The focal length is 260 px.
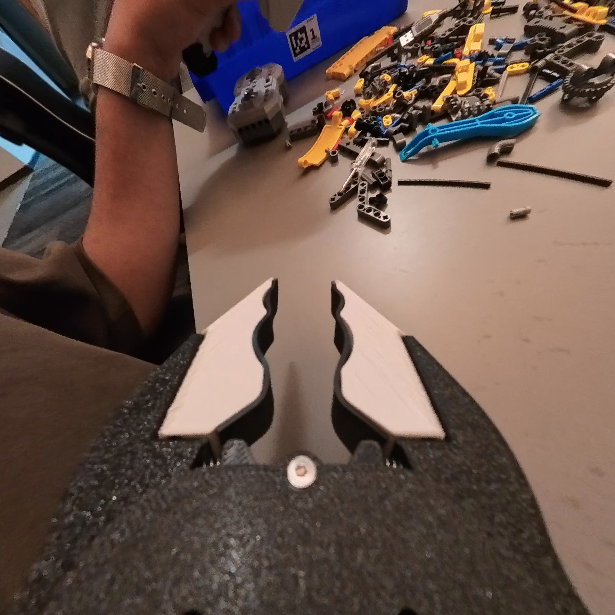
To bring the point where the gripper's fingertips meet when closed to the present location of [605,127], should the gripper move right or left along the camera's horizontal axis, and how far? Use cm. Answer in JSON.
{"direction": "right", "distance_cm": 20.7}

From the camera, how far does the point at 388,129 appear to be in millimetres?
238

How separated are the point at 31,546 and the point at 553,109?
422mm

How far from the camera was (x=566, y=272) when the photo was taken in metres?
0.149

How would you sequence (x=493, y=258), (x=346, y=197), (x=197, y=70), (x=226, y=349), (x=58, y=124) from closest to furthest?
(x=226, y=349) < (x=493, y=258) < (x=346, y=197) < (x=197, y=70) < (x=58, y=124)

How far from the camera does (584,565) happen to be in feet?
0.337

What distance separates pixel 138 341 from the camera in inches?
12.12

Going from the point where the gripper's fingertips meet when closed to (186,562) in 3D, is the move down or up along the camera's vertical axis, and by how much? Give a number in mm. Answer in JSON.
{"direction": "down", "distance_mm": 55}

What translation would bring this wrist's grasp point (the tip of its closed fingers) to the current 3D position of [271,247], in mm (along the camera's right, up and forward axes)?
(-32, 39, 77)

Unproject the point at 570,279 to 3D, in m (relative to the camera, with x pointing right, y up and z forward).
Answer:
(0.149, 0.016, 0.147)

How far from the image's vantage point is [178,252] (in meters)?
0.306

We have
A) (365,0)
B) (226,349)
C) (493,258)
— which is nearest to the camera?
(226,349)

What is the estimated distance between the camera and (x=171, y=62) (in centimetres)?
22.9

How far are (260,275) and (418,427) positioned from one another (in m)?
0.180

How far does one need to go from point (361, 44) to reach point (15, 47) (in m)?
4.799

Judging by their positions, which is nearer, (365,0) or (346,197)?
(346,197)

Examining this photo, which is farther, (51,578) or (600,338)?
(600,338)

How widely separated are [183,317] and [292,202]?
0.199 m

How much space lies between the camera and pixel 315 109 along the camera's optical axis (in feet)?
0.973

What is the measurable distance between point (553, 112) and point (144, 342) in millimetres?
449

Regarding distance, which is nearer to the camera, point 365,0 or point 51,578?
point 51,578

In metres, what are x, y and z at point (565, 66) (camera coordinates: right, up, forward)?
(0.202, 0.189, 0.202)

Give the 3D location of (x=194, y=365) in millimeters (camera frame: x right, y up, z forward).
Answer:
(-36, -18, 81)

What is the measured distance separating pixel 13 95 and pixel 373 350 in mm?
1024

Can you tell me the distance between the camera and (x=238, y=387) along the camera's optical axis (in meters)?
0.074

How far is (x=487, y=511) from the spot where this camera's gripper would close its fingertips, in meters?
0.121

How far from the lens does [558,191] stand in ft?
0.559
